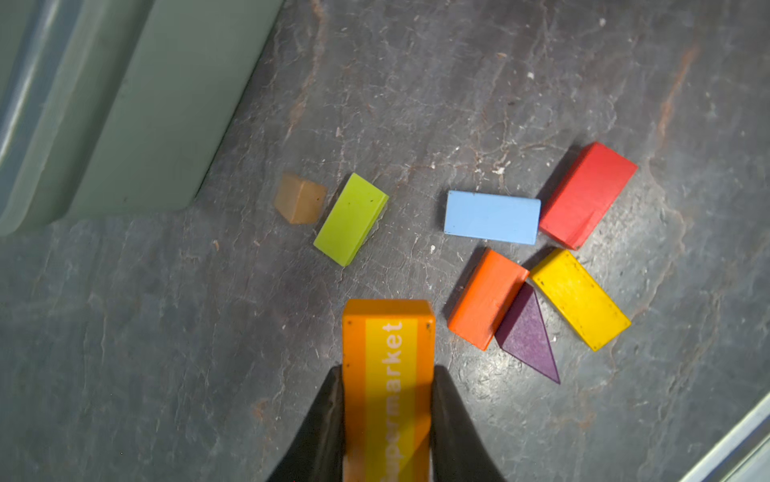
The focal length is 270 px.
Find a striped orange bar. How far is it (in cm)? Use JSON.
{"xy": [389, 328], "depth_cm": 8.3}
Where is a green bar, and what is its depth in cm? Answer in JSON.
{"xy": [359, 205], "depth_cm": 19.7}
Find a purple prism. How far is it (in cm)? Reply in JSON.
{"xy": [522, 337], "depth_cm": 16.9}
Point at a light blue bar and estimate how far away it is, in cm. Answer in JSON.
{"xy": [485, 216], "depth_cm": 18.3}
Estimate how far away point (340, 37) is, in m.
0.211
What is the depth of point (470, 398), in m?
0.204
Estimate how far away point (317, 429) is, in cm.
6.7
